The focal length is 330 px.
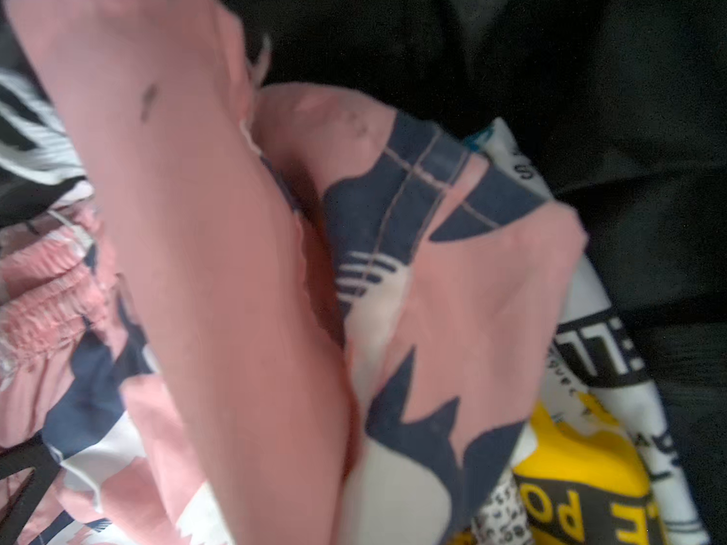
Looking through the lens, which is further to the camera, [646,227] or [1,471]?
[1,471]

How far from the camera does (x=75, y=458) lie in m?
0.136

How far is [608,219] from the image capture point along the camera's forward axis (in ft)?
0.337

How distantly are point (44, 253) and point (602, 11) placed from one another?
200 mm

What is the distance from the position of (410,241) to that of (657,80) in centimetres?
6.9

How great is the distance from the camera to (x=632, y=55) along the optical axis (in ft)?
0.294

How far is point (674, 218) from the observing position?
0.099 m

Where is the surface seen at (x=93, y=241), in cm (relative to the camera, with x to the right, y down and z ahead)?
(-11.7, -1.3, 12.5)

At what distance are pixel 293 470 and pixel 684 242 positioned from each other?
0.357ft

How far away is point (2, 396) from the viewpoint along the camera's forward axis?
0.386ft

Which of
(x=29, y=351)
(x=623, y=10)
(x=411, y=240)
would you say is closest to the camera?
(x=411, y=240)

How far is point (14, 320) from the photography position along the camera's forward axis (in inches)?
4.50

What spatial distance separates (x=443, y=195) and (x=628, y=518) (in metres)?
0.092

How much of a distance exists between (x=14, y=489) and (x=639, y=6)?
307mm

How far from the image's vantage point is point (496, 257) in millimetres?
70

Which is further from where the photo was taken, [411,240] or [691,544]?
[691,544]

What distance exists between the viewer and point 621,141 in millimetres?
96

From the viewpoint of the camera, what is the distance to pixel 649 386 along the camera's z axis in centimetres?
10.0

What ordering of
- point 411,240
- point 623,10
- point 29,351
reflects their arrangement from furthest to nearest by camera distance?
point 29,351, point 623,10, point 411,240

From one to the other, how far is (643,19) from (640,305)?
0.063 metres

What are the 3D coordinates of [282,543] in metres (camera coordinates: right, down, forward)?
(-0.014, 0.044, 0.052)

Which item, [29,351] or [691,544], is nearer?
[691,544]

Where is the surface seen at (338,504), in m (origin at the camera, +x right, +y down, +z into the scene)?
(-0.005, 0.040, 0.058)
